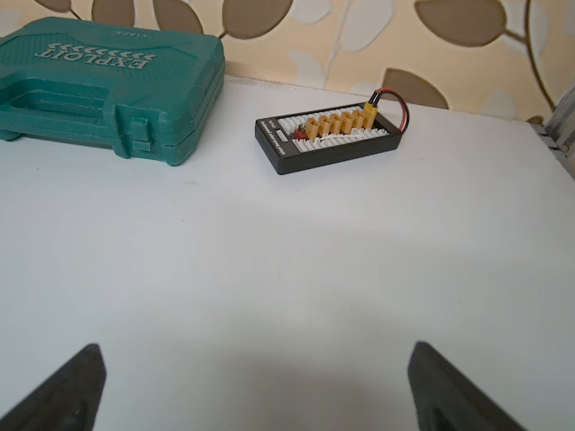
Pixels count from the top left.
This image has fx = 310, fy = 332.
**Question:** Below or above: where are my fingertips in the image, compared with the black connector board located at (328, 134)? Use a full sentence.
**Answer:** In the image, the fingertips are below the black connector board located at (328, 134).

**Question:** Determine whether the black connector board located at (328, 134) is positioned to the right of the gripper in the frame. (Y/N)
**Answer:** Y

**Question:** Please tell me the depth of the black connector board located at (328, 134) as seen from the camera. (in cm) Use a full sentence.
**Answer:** Relative to the camera, the black connector board located at (328, 134) sits at a depth of 31.4 centimeters.

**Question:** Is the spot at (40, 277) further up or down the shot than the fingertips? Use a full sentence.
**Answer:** The spot at (40, 277) is further up in the shot.

